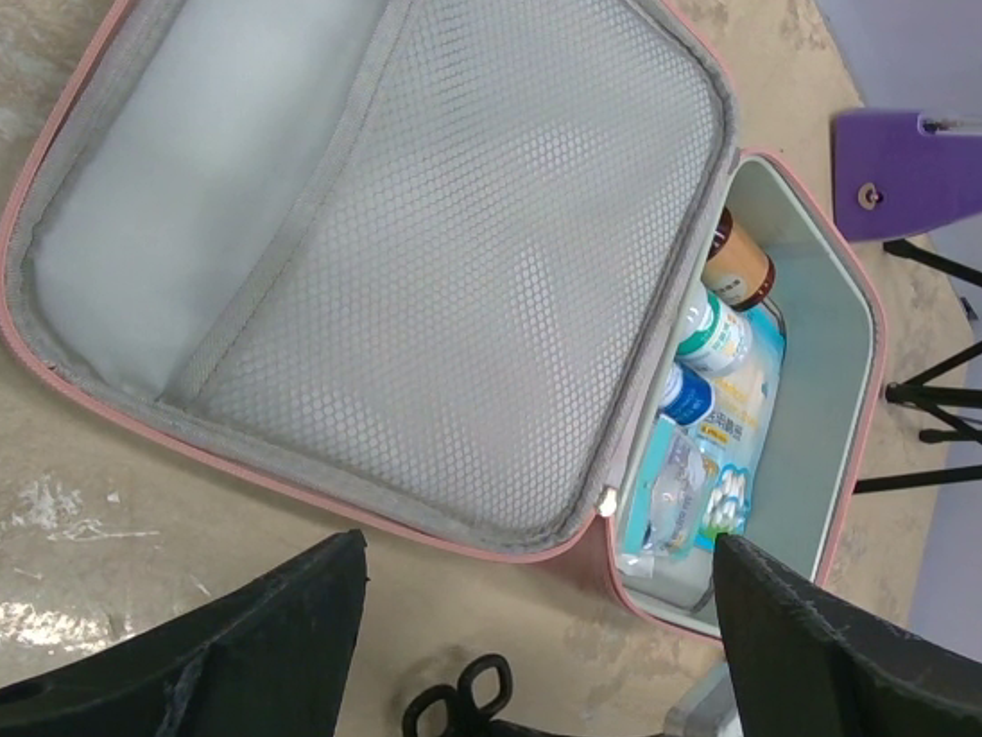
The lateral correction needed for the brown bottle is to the right.
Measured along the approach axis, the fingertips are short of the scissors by 3.3cm.
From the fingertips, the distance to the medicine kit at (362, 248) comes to 14.9cm.
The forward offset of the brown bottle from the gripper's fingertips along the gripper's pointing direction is 27.0cm.
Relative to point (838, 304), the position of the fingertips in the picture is lower.
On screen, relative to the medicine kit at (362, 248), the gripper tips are lower.
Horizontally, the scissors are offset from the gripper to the left.
